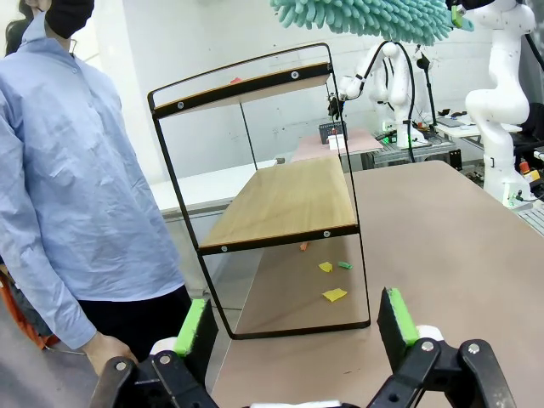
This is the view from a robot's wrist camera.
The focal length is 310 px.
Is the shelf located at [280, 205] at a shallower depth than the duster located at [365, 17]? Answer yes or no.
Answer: no
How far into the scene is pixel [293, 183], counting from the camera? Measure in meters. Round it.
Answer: Estimated at 0.56 m.
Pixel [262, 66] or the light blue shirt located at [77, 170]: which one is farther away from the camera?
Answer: Farther: pixel [262, 66]
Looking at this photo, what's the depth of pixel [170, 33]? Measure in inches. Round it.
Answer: Estimated at 89 in.
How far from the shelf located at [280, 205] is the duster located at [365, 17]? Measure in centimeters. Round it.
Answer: Estimated: 29 cm.
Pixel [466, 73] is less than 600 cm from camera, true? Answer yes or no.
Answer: yes
